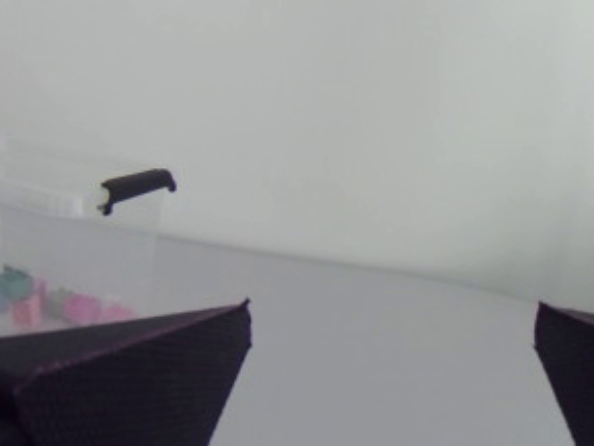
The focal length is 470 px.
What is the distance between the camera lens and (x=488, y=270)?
0.813m

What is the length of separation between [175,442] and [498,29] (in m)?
0.819

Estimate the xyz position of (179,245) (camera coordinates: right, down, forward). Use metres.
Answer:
(-0.203, 0.040, 0.791)

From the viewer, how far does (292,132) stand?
773 millimetres

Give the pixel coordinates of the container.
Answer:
[5,177]

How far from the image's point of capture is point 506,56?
71.6 centimetres

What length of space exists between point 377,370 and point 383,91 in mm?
469

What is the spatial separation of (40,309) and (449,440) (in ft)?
1.189

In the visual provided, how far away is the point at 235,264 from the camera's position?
744 mm

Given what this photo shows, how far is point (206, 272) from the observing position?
2.271 ft

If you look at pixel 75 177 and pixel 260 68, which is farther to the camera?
pixel 260 68

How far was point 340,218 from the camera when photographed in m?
0.804

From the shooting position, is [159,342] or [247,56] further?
[247,56]

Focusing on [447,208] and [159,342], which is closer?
[159,342]

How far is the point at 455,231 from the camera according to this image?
79.8 cm

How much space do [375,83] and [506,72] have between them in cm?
23.5

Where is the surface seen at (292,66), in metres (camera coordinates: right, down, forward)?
(-0.013, -0.256, 0.746)

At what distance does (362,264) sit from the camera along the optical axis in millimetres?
821
